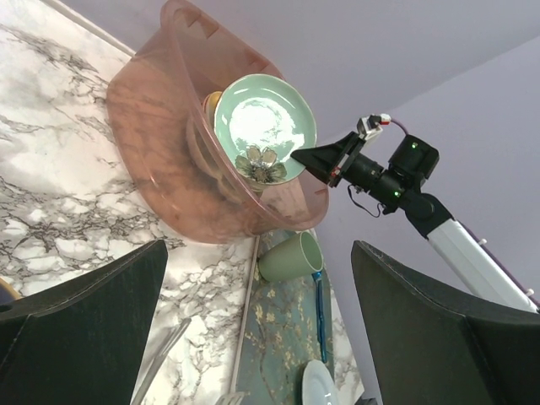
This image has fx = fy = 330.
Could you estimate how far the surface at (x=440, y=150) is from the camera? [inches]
about 35.1 in
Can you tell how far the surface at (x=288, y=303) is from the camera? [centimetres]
about 67.1 cm
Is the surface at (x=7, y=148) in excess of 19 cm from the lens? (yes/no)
yes
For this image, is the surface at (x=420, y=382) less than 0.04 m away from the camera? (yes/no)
no
